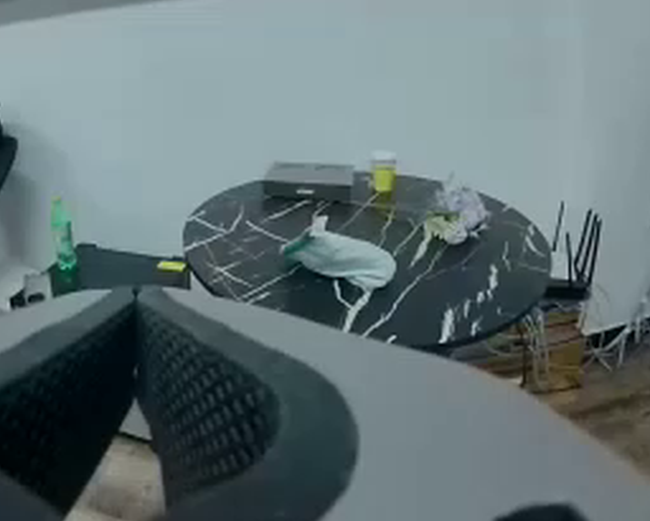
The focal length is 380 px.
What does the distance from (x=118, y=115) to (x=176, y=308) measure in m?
1.276

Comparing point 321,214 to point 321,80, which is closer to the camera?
point 321,214

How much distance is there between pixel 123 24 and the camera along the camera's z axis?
0.952 metres

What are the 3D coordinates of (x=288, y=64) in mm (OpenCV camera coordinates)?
(-78, -583, 1105)

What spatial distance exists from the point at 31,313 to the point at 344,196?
99.8 centimetres

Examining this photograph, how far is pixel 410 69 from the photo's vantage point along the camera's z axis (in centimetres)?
116.9

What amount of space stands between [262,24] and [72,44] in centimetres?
67.6

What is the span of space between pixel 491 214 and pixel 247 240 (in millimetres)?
587

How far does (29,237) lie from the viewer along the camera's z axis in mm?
1302

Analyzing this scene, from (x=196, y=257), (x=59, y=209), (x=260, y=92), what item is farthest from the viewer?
(x=260, y=92)

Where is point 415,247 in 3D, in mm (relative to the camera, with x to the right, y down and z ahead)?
(182, -22, 863)

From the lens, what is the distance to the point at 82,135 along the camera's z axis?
3.672ft

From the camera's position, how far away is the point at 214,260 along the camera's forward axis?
0.764 metres

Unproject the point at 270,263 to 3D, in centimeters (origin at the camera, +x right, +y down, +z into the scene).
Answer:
(-10.2, 0.7, 77.8)

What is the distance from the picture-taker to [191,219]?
35.79 inches

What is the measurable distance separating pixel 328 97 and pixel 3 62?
1.214m

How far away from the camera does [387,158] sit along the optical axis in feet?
3.600

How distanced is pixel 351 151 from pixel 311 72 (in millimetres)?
283

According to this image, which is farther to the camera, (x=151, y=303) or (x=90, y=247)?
(x=90, y=247)

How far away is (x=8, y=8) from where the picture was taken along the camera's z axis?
0.832m

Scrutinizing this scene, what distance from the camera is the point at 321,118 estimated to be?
1201 millimetres

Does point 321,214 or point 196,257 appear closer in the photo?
point 196,257

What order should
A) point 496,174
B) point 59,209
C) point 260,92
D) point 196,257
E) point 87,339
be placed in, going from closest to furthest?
1. point 87,339
2. point 196,257
3. point 59,209
4. point 260,92
5. point 496,174
